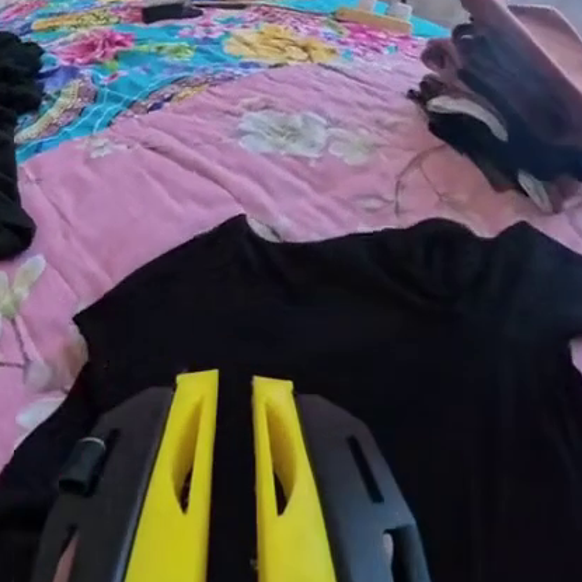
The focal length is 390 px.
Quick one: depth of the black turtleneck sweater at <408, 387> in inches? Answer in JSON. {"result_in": 11.8}
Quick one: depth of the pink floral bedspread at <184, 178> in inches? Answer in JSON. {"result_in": 16.6}
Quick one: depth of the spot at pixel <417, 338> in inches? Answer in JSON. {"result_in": 12.9}
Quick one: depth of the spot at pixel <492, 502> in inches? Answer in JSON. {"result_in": 9.7}
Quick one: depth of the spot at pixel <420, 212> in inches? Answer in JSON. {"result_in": 17.7}
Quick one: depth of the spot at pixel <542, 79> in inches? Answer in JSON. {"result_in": 17.1}
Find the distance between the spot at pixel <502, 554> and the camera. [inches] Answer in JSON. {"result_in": 8.7}
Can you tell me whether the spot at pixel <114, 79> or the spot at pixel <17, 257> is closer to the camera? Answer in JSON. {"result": "spot at pixel <17, 257>"}
